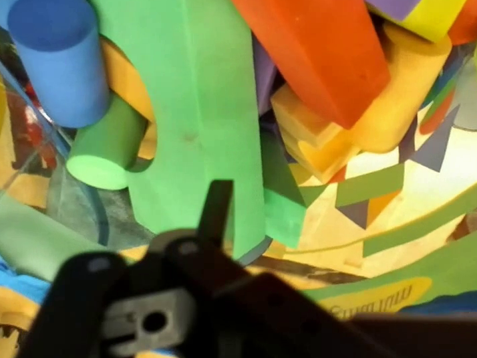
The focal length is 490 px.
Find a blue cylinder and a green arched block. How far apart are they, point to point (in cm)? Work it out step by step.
Blue cylinder: pixel (51, 16), depth: about 23.7 cm
Green arched block: pixel (173, 23), depth: about 21.9 cm
Offset across the image: about 6.3 cm
Depth offset = 23.7 - 21.9 = 1.8 cm
Distance = sqrt(offset across the image^2 + depth offset^2) = sqrt(6.3^2 + 1.8^2) = 6.6 cm
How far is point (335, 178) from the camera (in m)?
0.35
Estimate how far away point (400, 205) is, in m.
0.29
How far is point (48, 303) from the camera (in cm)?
9.4
